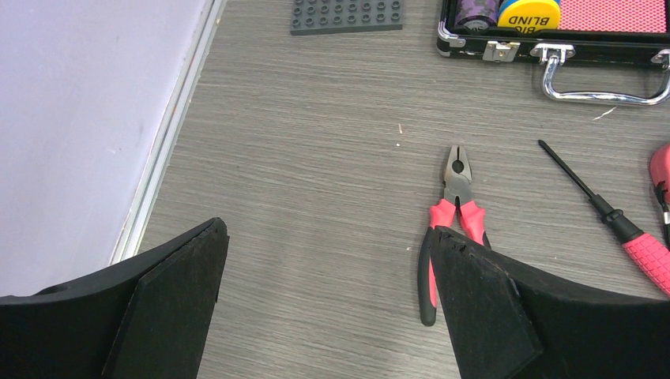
1. If the photo were rotated 180 degrees, would the pliers at (457, 201) be to the left or right of the red screwdriver handle at (648, 252)?
1) right
2) left
1)
2. Which edge of the image, right or left, should be trimmed inward to remove the red screwdriver handle at (648, 252) while keeping the pliers at (457, 201)?
1) right
2) left
1)
3. From the camera's view, if a tape measure were pulled out from the gripper to reach the tape measure at (531, 16), which way would it extend, right or left?
1) left
2) right
2)
